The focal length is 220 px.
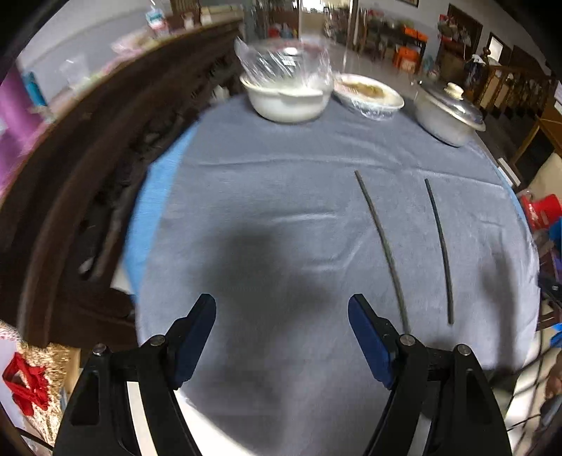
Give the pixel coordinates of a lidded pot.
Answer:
(448,119)

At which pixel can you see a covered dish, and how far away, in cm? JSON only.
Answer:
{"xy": [369, 96], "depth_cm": 41.0}

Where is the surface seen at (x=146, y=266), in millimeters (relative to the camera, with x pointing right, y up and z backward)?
(-173, -33, -238)

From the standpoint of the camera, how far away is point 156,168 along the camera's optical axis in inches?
12.07

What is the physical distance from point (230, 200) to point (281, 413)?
0.27 m

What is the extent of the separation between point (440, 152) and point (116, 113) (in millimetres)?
600

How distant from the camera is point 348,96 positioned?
384mm

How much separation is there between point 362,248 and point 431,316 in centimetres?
12.9

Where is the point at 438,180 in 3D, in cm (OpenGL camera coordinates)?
(29.2, 11.3, -30.9)

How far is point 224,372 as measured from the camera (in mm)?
189

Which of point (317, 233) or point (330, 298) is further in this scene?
point (317, 233)

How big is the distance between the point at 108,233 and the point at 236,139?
0.863ft

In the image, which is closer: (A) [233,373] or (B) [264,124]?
(A) [233,373]

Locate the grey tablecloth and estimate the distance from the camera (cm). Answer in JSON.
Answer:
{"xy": [281, 196], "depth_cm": 28.7}

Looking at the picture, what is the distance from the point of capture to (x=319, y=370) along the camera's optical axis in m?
0.19

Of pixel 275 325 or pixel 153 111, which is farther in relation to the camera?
pixel 153 111

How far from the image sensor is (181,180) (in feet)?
0.99

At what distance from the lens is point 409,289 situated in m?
0.23

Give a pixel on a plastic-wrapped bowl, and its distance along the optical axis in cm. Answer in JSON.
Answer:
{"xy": [288, 102], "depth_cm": 31.5}

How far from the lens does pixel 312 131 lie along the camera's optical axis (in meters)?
0.36

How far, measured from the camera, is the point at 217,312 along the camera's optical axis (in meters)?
0.22
